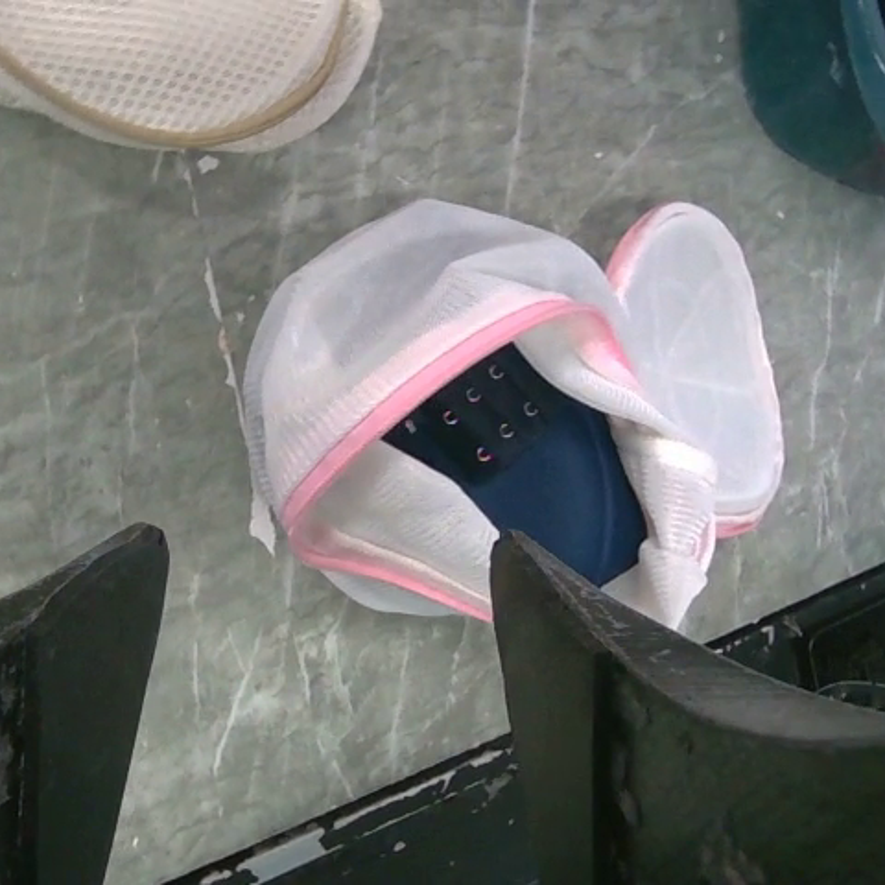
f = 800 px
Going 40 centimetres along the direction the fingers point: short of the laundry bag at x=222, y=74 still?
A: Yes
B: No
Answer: B
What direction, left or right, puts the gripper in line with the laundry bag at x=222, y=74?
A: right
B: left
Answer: B
